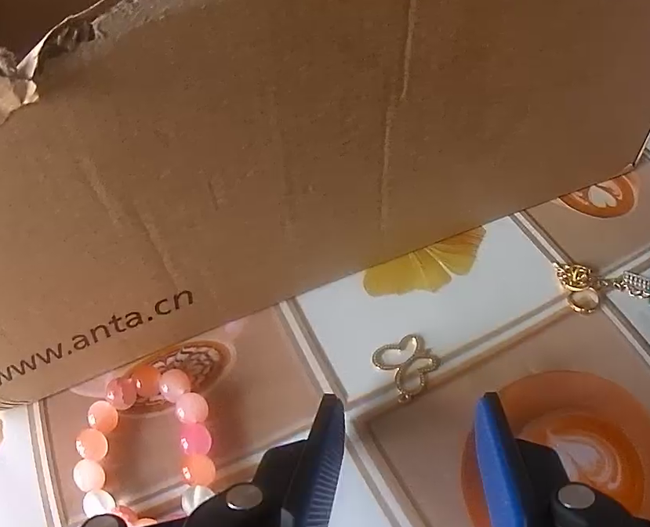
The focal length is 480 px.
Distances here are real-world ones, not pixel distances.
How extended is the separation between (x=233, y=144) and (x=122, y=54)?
36mm

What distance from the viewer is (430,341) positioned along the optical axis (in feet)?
0.484

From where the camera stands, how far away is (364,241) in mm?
156

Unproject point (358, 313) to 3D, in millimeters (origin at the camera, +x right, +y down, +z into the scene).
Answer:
(11, 16, 156)

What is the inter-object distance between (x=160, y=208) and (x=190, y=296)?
0.036m

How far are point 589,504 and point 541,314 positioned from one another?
0.096 metres

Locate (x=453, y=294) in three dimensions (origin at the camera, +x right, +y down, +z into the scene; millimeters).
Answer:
(43, 10, 158)

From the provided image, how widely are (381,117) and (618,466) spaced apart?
4.74 inches

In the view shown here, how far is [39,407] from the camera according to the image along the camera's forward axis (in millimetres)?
142

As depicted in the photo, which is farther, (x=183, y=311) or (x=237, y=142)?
(x=183, y=311)

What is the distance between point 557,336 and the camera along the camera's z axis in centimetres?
14.4

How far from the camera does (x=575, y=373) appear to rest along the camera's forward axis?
134 mm

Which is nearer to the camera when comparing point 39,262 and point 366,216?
point 39,262

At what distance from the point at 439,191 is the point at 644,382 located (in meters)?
0.094

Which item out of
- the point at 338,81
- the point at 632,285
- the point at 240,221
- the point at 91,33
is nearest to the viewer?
the point at 91,33

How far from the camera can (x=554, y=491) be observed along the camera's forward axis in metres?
0.068

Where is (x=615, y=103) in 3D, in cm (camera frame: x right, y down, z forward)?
(10.7, -6.3, 15.2)

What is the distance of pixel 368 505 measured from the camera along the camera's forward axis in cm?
11.6

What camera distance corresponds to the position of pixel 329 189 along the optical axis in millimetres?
133

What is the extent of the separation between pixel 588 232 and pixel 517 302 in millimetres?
51

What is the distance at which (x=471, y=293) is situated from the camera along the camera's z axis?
158 mm

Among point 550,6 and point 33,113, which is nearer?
point 33,113

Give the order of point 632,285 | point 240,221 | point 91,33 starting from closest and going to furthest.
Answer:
point 91,33
point 240,221
point 632,285
